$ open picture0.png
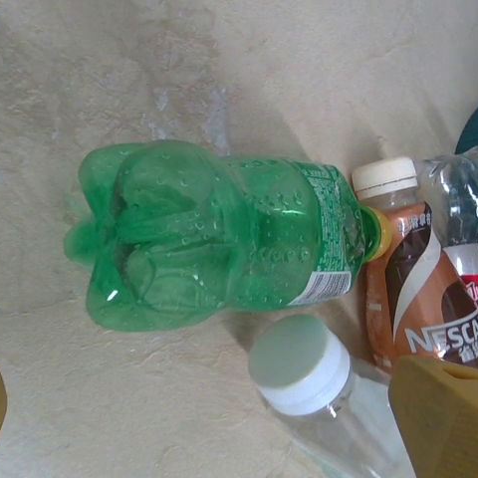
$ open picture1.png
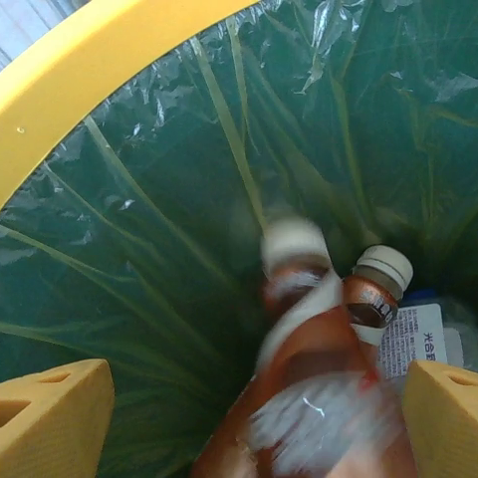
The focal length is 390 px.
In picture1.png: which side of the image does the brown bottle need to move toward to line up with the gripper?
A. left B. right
A.

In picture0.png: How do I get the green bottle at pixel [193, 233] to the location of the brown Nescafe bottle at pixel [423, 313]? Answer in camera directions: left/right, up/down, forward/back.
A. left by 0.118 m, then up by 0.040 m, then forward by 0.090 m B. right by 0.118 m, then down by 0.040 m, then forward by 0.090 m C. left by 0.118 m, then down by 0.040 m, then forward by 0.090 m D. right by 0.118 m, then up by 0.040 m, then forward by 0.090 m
B.

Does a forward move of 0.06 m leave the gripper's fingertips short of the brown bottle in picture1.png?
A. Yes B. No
A.

